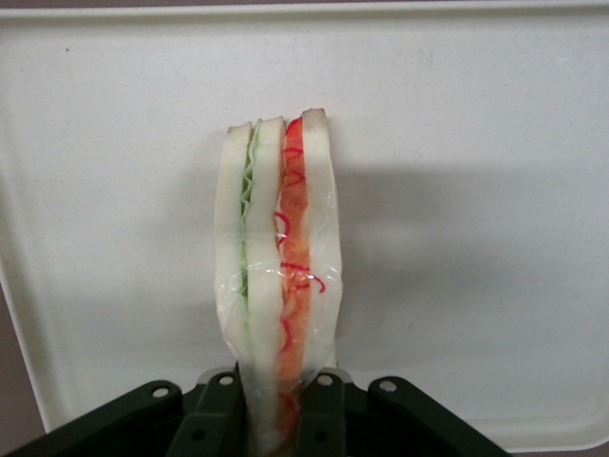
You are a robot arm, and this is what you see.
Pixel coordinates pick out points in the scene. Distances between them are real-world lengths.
Query: How far from pixel (391, 124) is pixel (90, 188)?
Result: Roughly 16 centimeters.
Query: nearer the camera? pixel (512, 313) or pixel (391, 124)
Result: That would be pixel (391, 124).
Query: Does pixel (73, 241) lie beyond 9 centimeters of the camera? True or false?
Result: true
